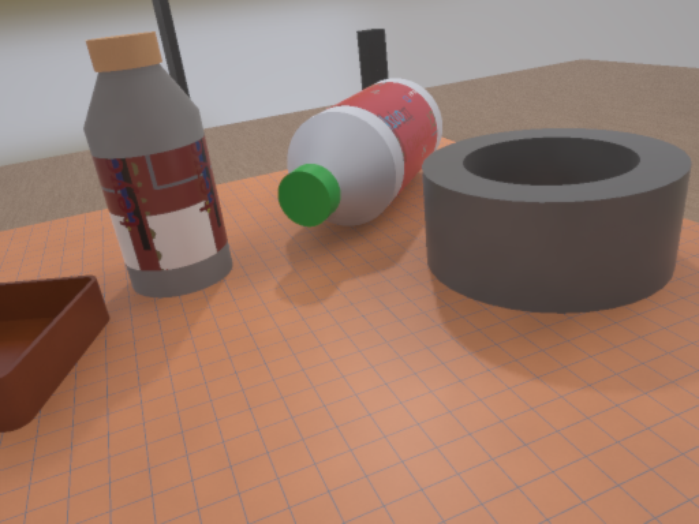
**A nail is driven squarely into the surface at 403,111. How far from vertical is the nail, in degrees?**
47°

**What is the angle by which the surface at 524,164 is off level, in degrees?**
90°

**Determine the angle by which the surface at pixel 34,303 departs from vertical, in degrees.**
0°

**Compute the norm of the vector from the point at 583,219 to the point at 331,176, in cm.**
12.6 centimeters

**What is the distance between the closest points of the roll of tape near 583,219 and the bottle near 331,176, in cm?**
2.6 centimeters

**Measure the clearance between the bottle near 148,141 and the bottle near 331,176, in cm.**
3.0 centimeters

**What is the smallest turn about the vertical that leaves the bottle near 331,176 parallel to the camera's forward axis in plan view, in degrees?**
25°

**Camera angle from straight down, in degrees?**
64°

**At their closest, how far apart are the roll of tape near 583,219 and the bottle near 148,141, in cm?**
10.3 centimeters

